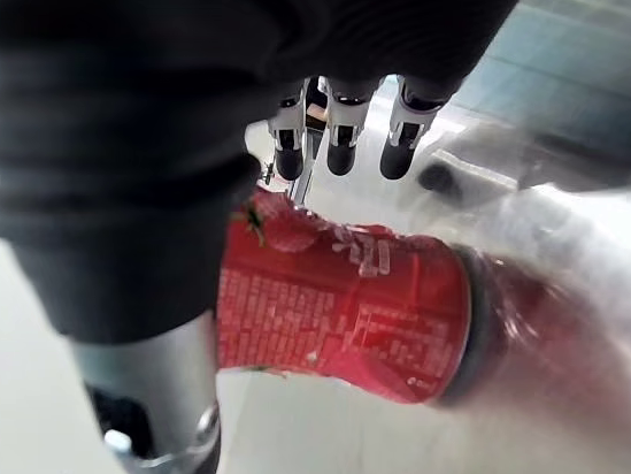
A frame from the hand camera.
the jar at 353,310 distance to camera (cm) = 12
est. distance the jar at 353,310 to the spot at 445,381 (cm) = 4
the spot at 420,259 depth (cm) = 14
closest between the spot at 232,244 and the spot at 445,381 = spot at 232,244
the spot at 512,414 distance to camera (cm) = 15
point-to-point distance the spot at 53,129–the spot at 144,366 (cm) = 5
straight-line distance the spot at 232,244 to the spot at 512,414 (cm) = 14
